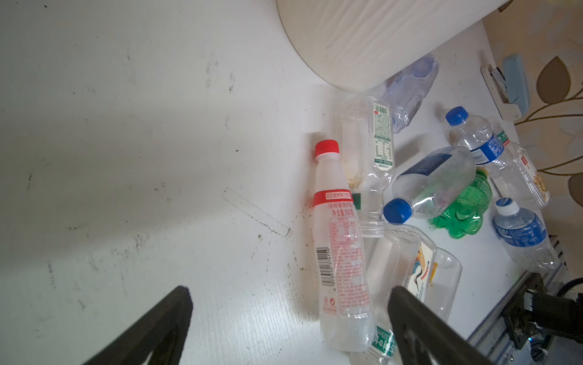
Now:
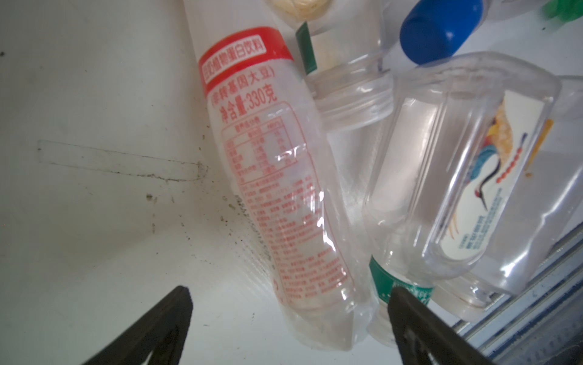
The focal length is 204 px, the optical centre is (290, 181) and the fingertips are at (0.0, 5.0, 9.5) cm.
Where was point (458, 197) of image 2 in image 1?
[409, 279]
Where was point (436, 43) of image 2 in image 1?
[398, 217]
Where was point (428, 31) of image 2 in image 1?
[395, 212]
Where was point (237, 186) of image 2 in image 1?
[329, 242]
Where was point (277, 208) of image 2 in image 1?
[347, 256]
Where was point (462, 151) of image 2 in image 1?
[409, 260]
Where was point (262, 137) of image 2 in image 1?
[348, 226]
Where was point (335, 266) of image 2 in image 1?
[365, 293]
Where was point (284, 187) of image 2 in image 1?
[352, 248]
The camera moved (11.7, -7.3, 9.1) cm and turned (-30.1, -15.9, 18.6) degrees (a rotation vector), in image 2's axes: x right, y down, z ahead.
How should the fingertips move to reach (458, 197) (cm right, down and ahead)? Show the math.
In image 1: (409, 279)
Lens distortion: small, but non-square pixels can throw off triangulation
Depth: about 9.6 cm
Right of the camera = (x - centre x) * depth / focal length = (458 - 290) * 9.6 / 204 = 7.9 cm
Down from the camera = (y - centre y) * depth / focal length = (197 - 181) * 9.6 / 204 = 0.8 cm
From the fingertips = (right, down, depth) - fingertips = (7.9, 0.8, 9.6) - (0.0, 5.0, 9.5) = (7.9, -4.2, 0.1) cm
Between the fingers? no
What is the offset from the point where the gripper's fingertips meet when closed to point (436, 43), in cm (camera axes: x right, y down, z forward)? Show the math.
In image 1: (398, 217)
Lens distortion: small
With the camera's turn undone = (398, 217) rotated by (30.1, 15.9, -18.6) degrees = (492, 39)
Parallax in x = 492 - 436 = 56 px
Pixels from centre = 492 - 290 = 202 px
Depth = (focal length * move right - pixels from centre * move ahead) / parallax = (204 * 11.7 - 202 * 9.1) / 56 = (2386.8 - 1838.2) / 56 = 548.6 / 56 = 9.8 cm
Right of the camera: about 7.0 cm
Down from the camera: about -6.3 cm
From the fingertips = (right, down, depth) - fingertips = (7.0, -6.3, 9.8) - (0.0, 5.0, 9.5) = (7.0, -11.3, 0.3) cm
Between the fingers? no
